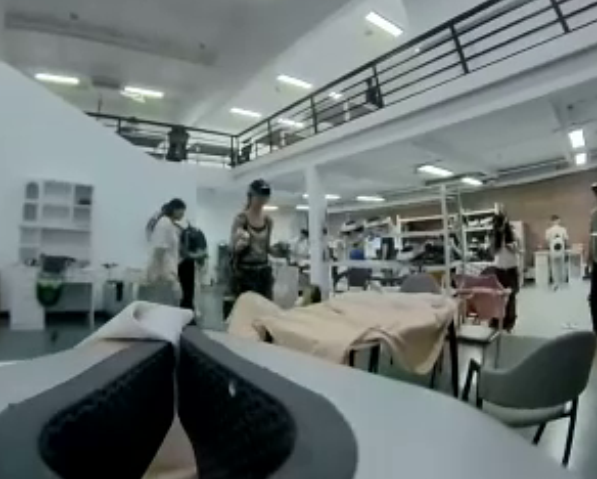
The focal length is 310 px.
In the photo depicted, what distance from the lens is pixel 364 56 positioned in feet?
22.557

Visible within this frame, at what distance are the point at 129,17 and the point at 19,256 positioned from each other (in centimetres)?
539.1

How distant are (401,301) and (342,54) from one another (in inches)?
263.52

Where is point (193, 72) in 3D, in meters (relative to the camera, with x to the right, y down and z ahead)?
(-2.556, -4.429, 7.109)

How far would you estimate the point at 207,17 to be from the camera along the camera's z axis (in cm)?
523.6

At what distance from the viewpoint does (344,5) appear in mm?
4479

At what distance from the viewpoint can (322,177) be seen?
527.4 centimetres

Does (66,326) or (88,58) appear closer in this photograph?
(66,326)

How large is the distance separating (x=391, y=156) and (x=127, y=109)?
24.403 ft

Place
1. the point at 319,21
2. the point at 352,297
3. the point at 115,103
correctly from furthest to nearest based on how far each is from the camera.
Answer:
the point at 115,103
the point at 319,21
the point at 352,297

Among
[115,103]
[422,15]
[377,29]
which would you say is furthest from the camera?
[115,103]

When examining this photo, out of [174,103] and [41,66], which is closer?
[41,66]

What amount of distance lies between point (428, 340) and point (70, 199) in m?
3.909

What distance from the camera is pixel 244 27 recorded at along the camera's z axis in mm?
5682

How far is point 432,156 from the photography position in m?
5.106

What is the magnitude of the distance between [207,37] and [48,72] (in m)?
4.531

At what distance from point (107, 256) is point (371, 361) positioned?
3306 mm

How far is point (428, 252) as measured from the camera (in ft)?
13.508

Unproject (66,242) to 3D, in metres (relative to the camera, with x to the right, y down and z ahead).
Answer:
(-2.825, 0.143, 3.132)

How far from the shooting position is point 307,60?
6858 mm

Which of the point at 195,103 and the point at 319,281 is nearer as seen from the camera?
the point at 319,281

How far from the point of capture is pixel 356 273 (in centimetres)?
460.0

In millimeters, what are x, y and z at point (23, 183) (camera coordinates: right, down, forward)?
(-3277, -589, 2703)
